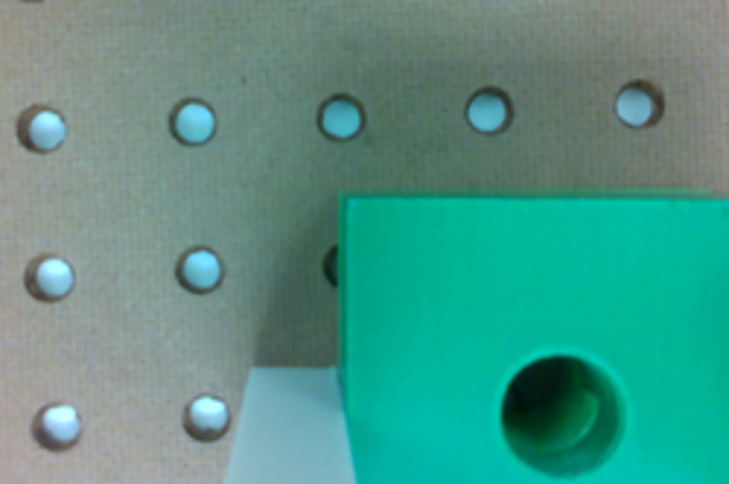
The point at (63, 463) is 0 millimetres above the work surface.
